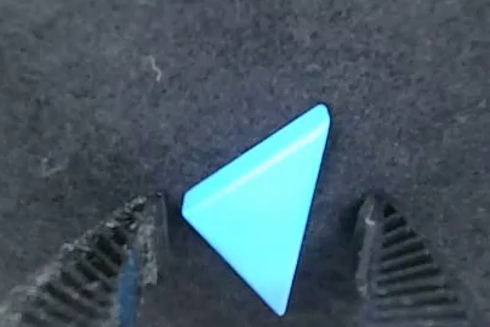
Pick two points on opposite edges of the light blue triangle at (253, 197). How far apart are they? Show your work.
Physical size ≈ 2.6 cm
Endpoints: (196, 184), (309, 211)
Size in pixels = √((309 - 196)² + (211 - 184)²) = 116 px
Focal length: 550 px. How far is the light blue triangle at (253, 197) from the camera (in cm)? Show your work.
Distance from the camera = focal length · physical size / size in pixels = 550 · 2.6 / 116 = 12.3 cm
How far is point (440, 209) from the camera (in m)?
0.13
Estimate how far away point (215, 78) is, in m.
0.11
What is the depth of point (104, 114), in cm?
11.8
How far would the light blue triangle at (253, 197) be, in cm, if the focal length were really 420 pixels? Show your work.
Distance from the camera = focal length · physical size / size in pixels = 420 · 2.6 / 116 = 9.4 cm
